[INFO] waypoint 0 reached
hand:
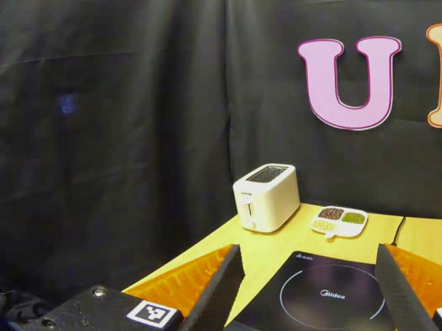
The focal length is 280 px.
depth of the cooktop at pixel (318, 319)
36.5 cm.
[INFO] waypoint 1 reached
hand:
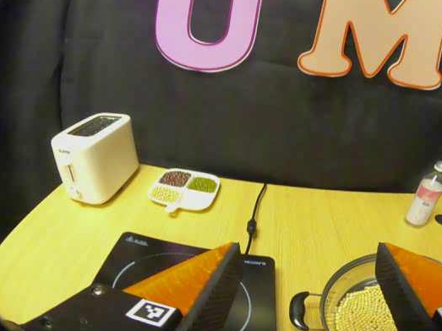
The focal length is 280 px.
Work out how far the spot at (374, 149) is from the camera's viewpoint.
55.9 cm.
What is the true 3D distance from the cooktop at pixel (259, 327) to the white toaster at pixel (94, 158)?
42.7 cm.
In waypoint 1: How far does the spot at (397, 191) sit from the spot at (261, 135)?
40.8 cm.
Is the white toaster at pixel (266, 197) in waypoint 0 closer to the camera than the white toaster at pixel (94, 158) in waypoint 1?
No.
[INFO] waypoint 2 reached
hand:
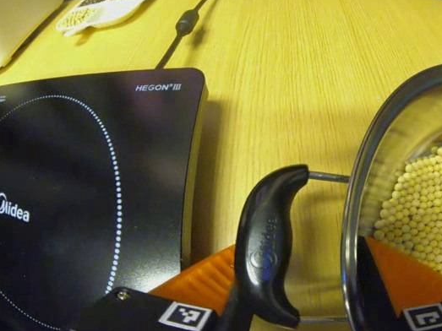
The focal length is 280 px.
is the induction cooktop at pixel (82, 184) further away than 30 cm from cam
No.
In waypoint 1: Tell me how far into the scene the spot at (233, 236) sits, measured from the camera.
50.1 cm.
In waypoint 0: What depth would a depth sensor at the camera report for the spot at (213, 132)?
91.5 cm.
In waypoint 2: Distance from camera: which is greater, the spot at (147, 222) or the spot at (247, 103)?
The spot at (247, 103).
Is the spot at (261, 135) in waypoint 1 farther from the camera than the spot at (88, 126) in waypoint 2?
Yes.
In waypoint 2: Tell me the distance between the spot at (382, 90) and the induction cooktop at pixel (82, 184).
24.1 cm.
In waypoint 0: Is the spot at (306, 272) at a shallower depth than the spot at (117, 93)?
Yes.
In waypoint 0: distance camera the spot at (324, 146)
72.1 cm.
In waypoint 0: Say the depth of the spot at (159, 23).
75.3 cm.
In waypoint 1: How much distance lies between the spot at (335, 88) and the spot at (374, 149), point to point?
20.1 cm.
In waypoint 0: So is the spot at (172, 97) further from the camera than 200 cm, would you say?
No.
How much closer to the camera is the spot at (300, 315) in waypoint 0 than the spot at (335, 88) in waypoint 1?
11.7 cm.
